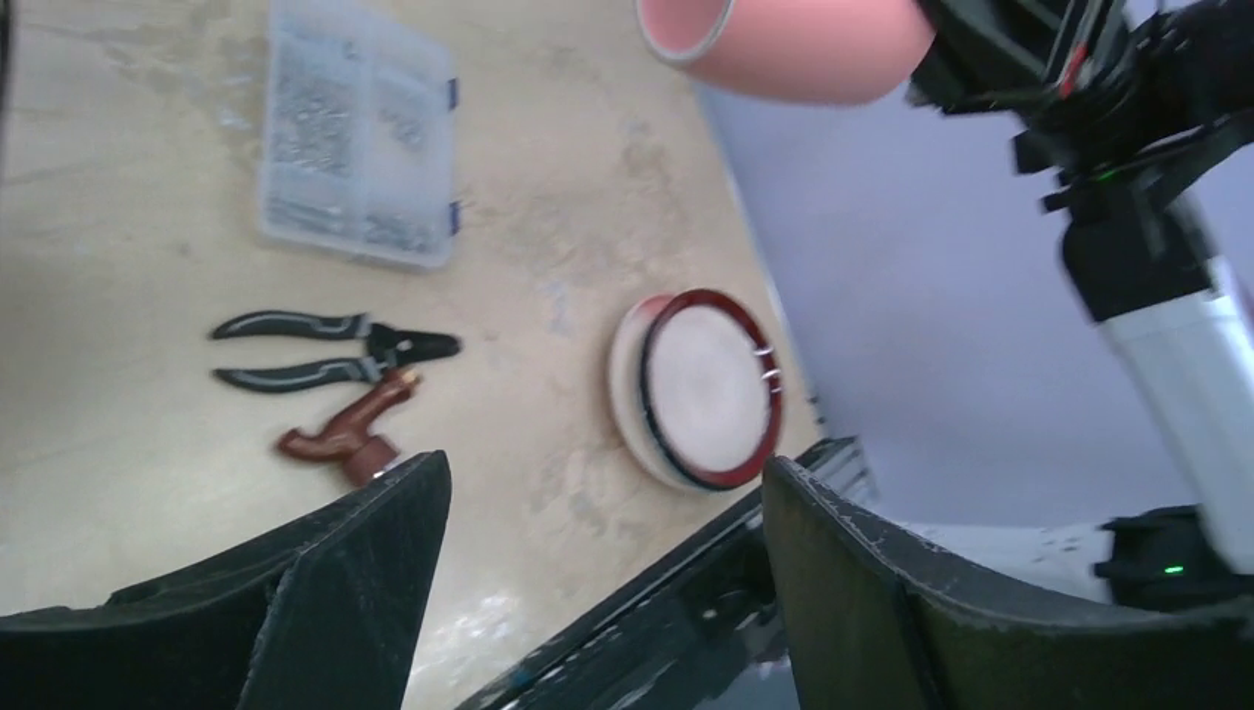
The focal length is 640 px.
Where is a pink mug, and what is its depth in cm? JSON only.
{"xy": [785, 51], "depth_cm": 22.5}
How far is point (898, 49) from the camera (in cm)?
24.5
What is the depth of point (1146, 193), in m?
0.324
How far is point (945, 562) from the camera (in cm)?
8.4
